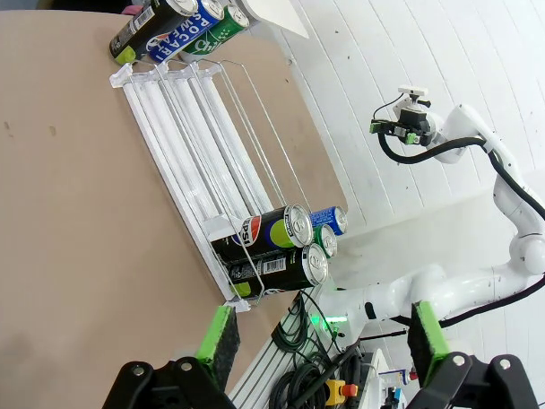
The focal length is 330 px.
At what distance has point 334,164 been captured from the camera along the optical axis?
6.722 ft

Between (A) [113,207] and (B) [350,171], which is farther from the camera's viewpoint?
(B) [350,171]

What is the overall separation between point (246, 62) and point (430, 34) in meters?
1.42

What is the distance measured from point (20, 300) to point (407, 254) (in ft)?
6.69

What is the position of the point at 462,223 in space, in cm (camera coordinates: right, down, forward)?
(113.7, 11.1, 172.1)

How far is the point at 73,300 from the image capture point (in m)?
0.27

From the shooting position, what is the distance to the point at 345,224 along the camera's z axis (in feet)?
1.79

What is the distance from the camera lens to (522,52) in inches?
52.94

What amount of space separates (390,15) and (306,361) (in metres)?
1.82

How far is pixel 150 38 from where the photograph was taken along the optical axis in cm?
37.0

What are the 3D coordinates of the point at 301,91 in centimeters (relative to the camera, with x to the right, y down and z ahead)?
(18.3, -71.8, 196.9)

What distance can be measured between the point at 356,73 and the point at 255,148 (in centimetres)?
142.4

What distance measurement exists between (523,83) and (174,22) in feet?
6.45

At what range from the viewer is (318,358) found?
88.2cm

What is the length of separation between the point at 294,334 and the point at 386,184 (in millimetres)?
1349

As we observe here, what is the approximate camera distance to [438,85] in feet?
5.29

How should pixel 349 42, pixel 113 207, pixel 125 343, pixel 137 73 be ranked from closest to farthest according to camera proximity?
pixel 125 343
pixel 113 207
pixel 137 73
pixel 349 42

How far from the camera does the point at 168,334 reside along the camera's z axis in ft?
1.18

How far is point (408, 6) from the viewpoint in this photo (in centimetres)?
153.6

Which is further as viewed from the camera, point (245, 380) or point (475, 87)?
point (475, 87)

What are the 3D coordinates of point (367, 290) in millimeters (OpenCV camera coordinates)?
(282, 254, 918)

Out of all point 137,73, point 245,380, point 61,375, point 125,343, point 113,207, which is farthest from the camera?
point 245,380

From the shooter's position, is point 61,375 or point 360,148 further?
point 360,148
